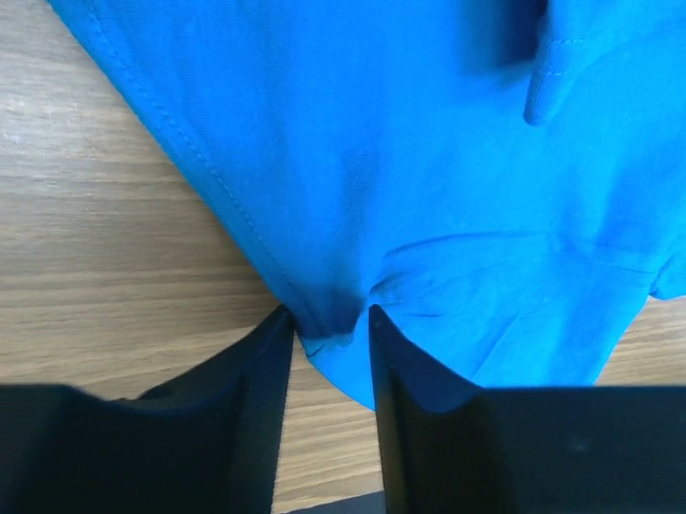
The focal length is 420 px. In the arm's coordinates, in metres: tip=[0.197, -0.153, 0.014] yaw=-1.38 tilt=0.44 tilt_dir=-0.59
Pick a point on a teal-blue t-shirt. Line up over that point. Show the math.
Teal-blue t-shirt: pixel (461, 165)
Going straight down, the gripper lands at: (329, 307)
Offset right in the image ≈ 0.046 m
Offset up in the image ≈ 0.047 m
Image right, in the arm's axes = (cos(yaw), sin(yaw)) = (cos(-1.38), sin(-1.38)) = (0.190, -0.982)
Image up, in the arm's axes = (-sin(yaw), cos(yaw)) = (0.982, 0.190)
Move = offset right × image right + offset up × image up = 0.046 × (0.190, -0.982) + 0.047 × (0.982, 0.190) = (0.055, -0.036) m
Goal = tip + move = (0.197, -0.153) + (0.055, -0.036) = (0.252, -0.189) m
Distance to move = √(0.055² + (-0.036)²) = 0.066 m
Lined up before moving (within 0.02 m)? 0.066 ≥ 0.02, so no
